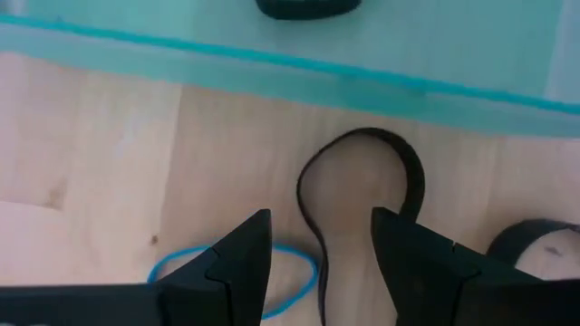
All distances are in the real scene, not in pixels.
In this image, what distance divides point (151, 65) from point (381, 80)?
10.3 cm

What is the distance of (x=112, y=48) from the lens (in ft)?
0.435

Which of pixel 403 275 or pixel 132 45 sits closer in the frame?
pixel 403 275

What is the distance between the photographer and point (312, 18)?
0.416ft

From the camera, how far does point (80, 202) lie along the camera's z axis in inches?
5.29

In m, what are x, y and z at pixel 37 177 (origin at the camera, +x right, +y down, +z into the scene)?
(-0.119, 0.005, 0.135)

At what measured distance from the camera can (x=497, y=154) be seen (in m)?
0.127

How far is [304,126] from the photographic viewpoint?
0.427 ft

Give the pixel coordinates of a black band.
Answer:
[414, 176]

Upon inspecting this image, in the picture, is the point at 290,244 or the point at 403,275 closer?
the point at 403,275

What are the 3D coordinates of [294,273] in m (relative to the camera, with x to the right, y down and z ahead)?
(0.001, 0.048, 0.131)

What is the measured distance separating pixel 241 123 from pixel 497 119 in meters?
0.112

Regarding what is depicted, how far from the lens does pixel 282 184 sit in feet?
0.430

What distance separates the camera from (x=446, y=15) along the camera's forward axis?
127 millimetres

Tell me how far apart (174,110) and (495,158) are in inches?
5.65

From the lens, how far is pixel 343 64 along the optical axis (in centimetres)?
12.9

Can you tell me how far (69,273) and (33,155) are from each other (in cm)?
5.7
